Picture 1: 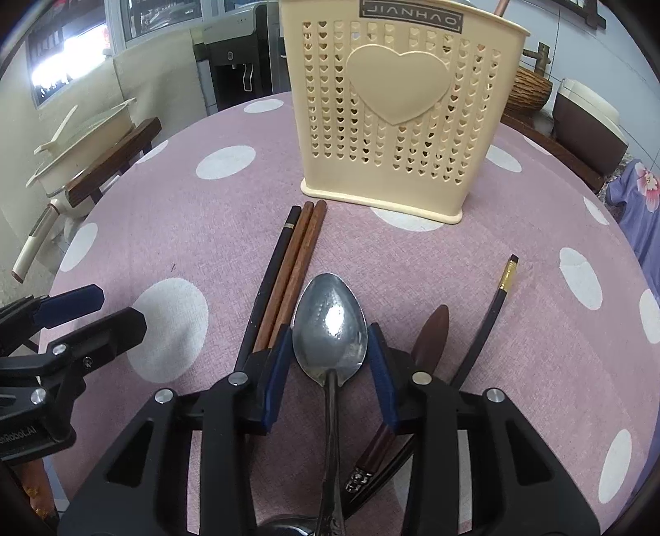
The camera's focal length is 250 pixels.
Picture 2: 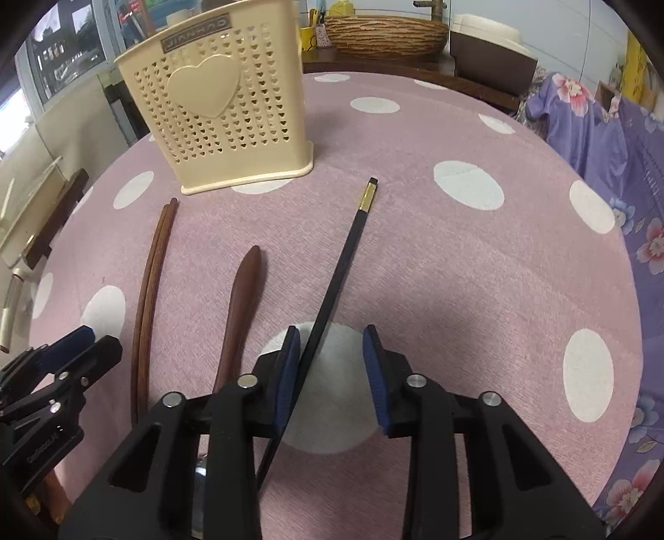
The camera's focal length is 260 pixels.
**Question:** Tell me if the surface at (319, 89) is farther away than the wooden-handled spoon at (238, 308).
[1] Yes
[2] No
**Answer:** [1] Yes

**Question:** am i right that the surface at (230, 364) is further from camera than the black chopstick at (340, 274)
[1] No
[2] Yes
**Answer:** [1] No

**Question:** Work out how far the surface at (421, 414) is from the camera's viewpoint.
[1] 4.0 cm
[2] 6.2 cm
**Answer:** [2] 6.2 cm

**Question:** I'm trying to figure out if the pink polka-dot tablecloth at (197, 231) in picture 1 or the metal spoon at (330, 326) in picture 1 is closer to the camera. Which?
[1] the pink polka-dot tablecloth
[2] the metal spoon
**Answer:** [2] the metal spoon

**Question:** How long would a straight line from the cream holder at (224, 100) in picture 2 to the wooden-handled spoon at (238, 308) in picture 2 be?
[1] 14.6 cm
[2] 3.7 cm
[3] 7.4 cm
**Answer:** [1] 14.6 cm

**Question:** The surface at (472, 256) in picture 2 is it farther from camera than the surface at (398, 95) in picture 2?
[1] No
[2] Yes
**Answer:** [1] No

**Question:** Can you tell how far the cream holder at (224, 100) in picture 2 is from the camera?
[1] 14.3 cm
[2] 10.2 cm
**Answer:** [1] 14.3 cm

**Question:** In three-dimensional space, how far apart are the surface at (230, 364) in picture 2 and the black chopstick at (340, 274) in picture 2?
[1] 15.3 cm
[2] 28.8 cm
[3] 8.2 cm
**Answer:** [3] 8.2 cm

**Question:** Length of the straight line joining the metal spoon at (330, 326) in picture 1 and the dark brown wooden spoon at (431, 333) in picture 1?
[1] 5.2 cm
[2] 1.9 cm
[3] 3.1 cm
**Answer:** [1] 5.2 cm

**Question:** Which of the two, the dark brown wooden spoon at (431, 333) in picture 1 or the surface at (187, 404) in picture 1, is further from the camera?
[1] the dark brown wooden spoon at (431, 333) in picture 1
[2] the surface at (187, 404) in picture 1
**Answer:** [1] the dark brown wooden spoon at (431, 333) in picture 1

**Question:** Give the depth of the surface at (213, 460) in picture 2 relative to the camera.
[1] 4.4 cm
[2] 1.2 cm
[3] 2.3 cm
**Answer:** [1] 4.4 cm

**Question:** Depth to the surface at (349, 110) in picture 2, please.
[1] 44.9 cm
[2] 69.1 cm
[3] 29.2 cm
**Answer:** [3] 29.2 cm

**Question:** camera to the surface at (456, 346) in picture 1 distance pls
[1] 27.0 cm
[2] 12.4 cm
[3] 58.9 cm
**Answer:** [2] 12.4 cm

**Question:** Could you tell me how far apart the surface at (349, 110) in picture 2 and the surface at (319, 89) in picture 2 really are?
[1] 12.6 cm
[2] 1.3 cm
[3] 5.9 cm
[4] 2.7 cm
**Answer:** [1] 12.6 cm

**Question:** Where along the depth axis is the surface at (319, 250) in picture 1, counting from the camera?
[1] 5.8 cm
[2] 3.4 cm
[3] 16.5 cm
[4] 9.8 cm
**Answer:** [3] 16.5 cm

